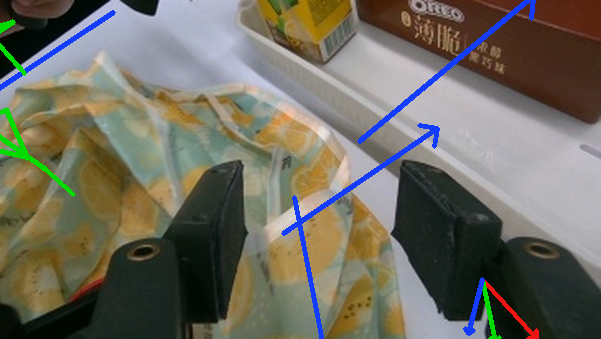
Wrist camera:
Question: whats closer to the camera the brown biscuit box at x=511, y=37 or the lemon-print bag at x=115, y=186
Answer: the brown biscuit box

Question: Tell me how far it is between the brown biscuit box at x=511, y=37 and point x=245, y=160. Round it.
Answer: approximately 16 centimeters

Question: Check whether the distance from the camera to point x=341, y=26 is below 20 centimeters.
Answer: nope

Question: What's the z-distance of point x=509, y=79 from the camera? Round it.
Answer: approximately 22 centimeters

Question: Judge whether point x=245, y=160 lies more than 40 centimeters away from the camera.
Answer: nope

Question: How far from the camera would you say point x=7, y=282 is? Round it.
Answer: approximately 22 centimeters

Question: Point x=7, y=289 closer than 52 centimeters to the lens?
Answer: yep

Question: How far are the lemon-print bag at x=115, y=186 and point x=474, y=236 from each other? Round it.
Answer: approximately 28 centimeters

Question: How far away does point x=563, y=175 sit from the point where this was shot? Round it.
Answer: approximately 19 centimeters

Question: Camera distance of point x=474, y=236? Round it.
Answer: approximately 7 centimeters

